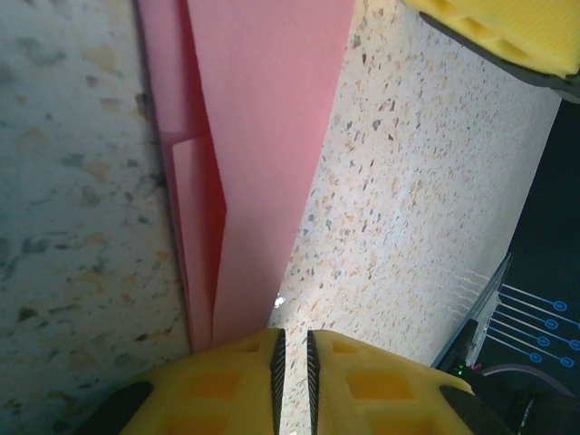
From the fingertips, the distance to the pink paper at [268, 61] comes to 69 millimetres.
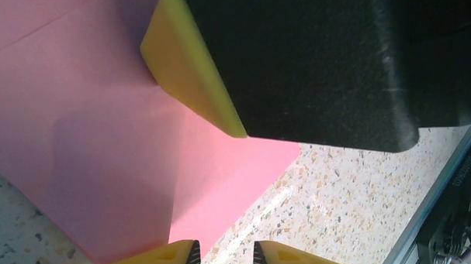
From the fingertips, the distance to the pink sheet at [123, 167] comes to 42 millimetres.
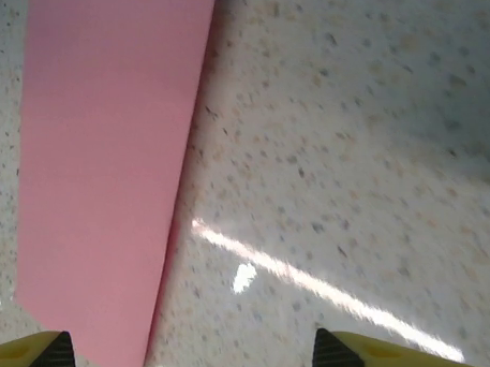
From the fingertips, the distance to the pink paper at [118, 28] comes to 141 millimetres.
